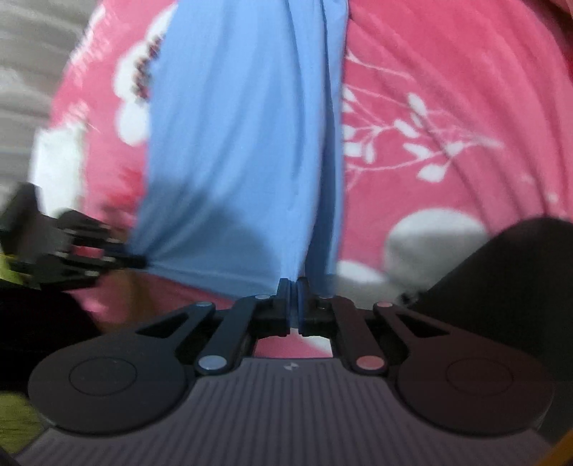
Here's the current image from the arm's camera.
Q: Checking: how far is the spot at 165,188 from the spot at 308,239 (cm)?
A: ~15.2 centimeters.
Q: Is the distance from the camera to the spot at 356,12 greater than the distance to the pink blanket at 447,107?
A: Yes.
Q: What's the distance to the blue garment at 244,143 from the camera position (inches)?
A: ~8.1 inches.
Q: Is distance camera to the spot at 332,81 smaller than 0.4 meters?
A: Yes.
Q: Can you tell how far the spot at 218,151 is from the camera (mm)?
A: ~215 millimeters.
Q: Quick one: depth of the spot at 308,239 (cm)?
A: ~18.1 centimeters.
